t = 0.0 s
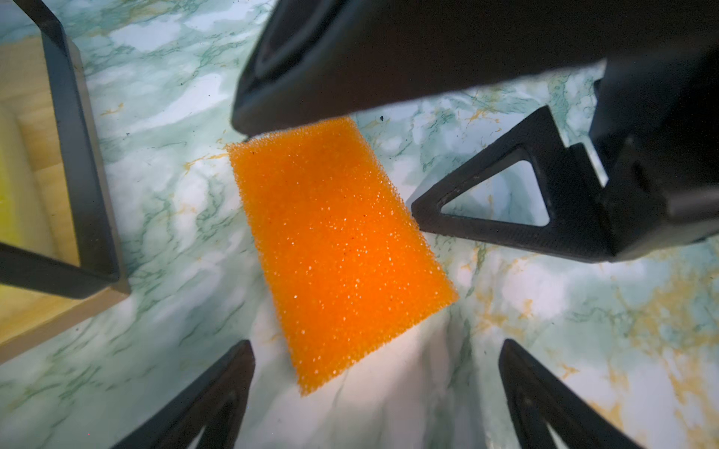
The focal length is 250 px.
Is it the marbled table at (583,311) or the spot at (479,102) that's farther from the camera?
the spot at (479,102)
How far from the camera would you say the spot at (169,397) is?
9.7 centimeters
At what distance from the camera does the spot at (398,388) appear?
10.4 centimeters
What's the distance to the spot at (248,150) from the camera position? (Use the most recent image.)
12.7 centimeters
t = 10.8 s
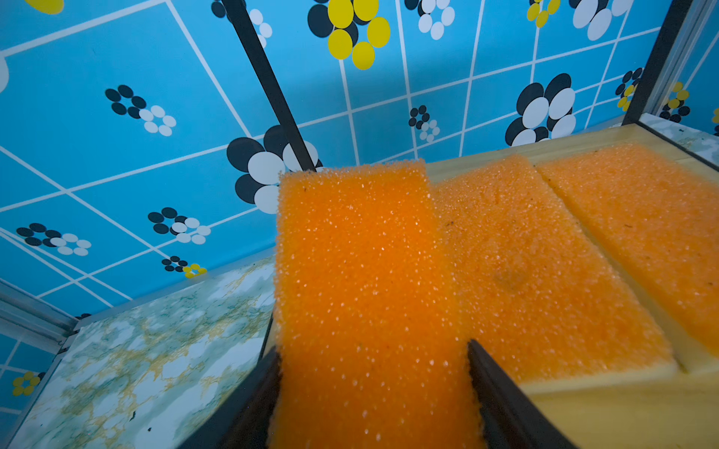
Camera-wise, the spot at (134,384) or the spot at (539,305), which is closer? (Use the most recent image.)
the spot at (539,305)
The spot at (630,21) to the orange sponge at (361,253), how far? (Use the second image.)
65.1 centimeters
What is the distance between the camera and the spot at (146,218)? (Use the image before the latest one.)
13.0 centimeters
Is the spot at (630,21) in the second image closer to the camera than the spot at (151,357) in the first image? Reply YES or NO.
NO
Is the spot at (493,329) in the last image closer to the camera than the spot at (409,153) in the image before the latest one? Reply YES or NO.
YES
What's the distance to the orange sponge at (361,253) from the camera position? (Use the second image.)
9.7 centimeters
